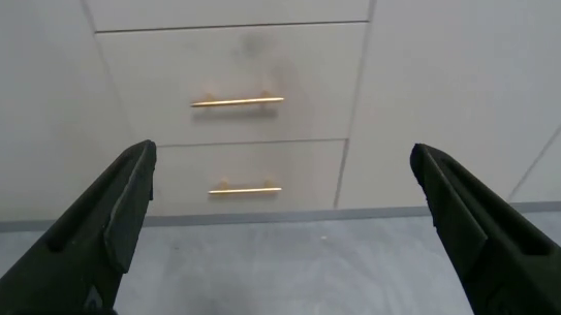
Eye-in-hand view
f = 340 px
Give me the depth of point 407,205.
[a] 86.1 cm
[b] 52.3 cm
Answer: [a] 86.1 cm
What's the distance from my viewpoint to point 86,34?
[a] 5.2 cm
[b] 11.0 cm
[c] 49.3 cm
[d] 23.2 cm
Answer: [c] 49.3 cm
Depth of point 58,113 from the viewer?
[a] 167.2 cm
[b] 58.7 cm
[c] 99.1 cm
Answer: [b] 58.7 cm
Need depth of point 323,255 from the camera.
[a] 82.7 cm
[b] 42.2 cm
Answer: [a] 82.7 cm
